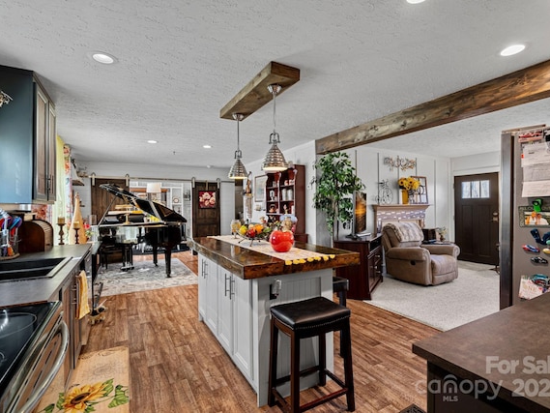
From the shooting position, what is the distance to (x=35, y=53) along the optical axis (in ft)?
6.95

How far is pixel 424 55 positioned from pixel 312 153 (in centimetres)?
290

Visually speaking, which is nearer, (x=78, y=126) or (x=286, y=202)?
(x=78, y=126)

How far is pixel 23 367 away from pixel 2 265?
1861 mm

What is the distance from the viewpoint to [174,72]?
95.6 inches

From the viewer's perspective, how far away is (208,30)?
186cm

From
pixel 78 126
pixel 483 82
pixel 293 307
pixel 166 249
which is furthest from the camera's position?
pixel 166 249

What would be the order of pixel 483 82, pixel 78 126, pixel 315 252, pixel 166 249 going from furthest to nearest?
1. pixel 166 249
2. pixel 78 126
3. pixel 483 82
4. pixel 315 252

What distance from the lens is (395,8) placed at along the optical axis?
164 cm

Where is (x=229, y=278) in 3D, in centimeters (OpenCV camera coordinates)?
(-37, 58, 230)

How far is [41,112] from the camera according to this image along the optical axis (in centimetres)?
255

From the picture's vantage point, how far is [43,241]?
2.71 m

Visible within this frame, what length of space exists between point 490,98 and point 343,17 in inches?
70.2

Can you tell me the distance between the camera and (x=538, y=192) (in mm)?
1776

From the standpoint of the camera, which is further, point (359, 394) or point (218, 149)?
point (218, 149)

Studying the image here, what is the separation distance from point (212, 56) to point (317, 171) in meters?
3.03

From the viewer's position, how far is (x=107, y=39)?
6.36 feet

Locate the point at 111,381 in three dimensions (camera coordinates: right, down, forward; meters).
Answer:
(-1.26, 1.35, 2.20)

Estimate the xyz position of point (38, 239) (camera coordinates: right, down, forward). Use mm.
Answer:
(-2221, 309, 2682)

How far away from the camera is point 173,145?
17.3 feet

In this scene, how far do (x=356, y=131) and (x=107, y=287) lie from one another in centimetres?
459

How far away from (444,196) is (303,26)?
6.33 m

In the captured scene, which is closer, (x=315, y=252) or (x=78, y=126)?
(x=315, y=252)
